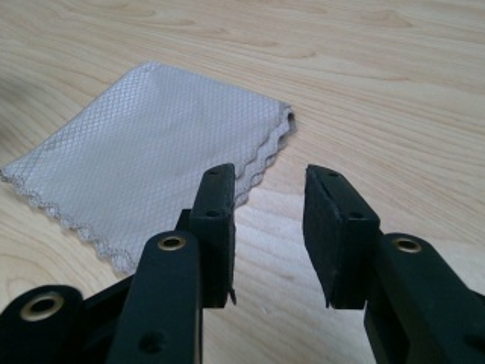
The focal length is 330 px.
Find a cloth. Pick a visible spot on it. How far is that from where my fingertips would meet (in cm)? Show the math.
Where the fingertips would meet: at (269, 201), depth ~ 11.2 cm
Cloth: at (173, 123), depth ~ 20.9 cm
Forward = object depth - fingertip depth = 20.9 - 11.2 = 9.7 cm
Right of the fingertips ~ -5.3 cm
Down from the fingertips ~ -4.3 cm
Distance = sqrt(forward**2 + right**2 + down**2) = sqrt(9.7**2 + (-5.3)**2 + (-4.3)**2) = 11.9 cm
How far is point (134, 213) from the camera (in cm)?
17.0
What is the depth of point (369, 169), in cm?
16.9
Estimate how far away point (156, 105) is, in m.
0.223
